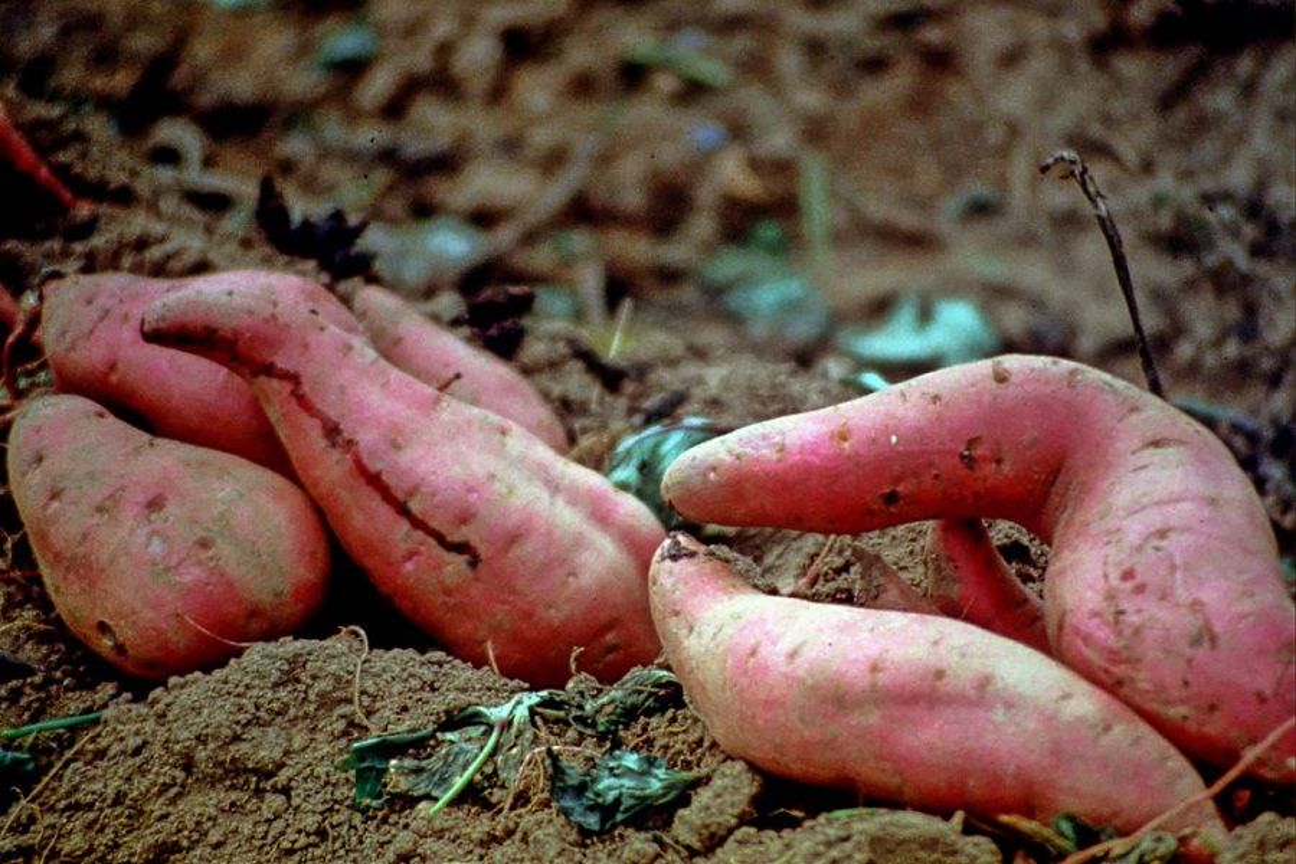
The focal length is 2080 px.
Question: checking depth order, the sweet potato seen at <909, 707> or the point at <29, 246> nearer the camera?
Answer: the sweet potato seen at <909, 707>

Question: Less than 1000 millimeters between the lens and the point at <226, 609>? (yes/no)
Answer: yes

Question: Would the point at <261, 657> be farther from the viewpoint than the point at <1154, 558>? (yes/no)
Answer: yes

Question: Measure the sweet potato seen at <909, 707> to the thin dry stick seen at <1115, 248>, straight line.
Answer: 197 millimeters

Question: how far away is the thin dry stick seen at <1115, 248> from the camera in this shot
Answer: 714 millimeters

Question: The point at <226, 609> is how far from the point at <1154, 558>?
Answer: 318 millimeters

